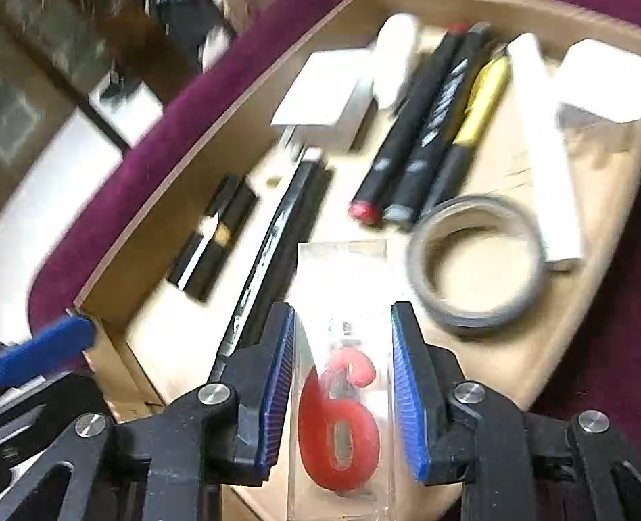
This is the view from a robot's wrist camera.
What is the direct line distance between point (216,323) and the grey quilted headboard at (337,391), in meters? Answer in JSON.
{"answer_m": null}
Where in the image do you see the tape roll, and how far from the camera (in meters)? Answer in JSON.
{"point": [479, 264], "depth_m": 0.169}
